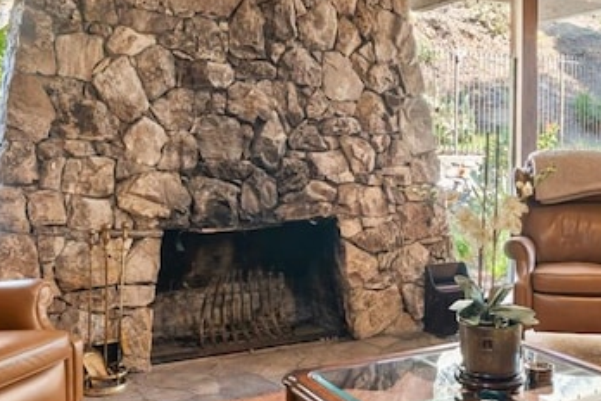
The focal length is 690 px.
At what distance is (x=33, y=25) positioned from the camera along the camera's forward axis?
3.40m

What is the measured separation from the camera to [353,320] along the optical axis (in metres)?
4.07

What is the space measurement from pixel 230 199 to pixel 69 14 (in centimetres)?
122

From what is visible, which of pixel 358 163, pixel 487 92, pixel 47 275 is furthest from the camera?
pixel 487 92

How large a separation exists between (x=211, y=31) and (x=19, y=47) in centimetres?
93

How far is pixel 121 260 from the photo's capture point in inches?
141

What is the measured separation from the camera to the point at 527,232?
381 cm

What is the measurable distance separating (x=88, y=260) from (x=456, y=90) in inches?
113

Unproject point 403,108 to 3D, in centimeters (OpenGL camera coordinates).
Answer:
(64, 57, -423)

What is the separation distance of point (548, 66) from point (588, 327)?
2.34m

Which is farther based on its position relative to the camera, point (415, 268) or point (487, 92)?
point (487, 92)

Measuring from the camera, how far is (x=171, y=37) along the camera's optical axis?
3.66 meters

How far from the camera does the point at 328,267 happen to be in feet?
14.0

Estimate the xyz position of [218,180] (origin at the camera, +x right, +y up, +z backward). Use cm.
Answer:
(-44, 11, -379)

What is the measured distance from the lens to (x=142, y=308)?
3647 mm

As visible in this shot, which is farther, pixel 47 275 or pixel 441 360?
pixel 47 275

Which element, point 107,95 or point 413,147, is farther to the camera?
point 413,147

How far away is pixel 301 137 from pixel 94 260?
4.17 feet

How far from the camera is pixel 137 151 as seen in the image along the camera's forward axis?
360cm

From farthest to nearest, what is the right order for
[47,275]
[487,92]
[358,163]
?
[487,92] → [358,163] → [47,275]

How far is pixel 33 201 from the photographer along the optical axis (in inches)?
135

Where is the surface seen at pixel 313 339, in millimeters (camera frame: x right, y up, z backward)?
(82, -798, -4066)

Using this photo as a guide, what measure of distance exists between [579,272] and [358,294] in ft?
4.15
